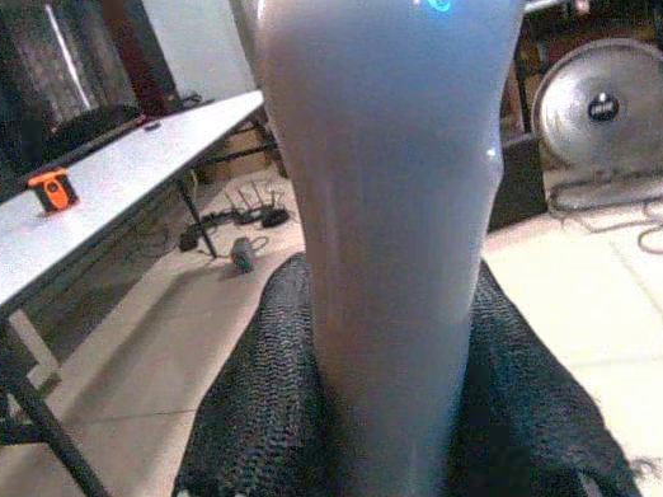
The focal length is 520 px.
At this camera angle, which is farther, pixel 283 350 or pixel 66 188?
pixel 66 188

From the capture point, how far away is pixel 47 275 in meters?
0.75

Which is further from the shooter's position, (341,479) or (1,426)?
(1,426)

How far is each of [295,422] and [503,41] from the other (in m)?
0.05

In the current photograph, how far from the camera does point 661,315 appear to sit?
1152mm

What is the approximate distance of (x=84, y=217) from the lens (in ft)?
3.07

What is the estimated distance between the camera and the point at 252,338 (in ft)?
0.22

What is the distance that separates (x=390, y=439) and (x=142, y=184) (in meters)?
1.06

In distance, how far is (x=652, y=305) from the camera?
118.8cm

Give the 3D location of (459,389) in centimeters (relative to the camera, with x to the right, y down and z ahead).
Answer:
(1.6, 1.7, 6.4)

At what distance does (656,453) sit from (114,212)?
1027 millimetres

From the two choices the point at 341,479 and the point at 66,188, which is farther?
the point at 66,188

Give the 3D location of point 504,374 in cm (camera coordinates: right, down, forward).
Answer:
(2.0, 1.5, 6.1)

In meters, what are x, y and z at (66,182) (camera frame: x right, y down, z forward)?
(-0.556, -0.138, 1.082)

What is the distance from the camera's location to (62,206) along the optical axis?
1.07 m

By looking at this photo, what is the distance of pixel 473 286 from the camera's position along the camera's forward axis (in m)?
0.06

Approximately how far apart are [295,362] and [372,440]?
13 mm

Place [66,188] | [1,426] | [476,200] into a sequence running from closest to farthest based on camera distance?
[476,200] < [1,426] < [66,188]

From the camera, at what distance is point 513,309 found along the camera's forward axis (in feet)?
0.23

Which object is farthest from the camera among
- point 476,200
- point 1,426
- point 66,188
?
point 66,188

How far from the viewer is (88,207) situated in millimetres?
1002

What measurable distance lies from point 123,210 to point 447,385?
91.8cm
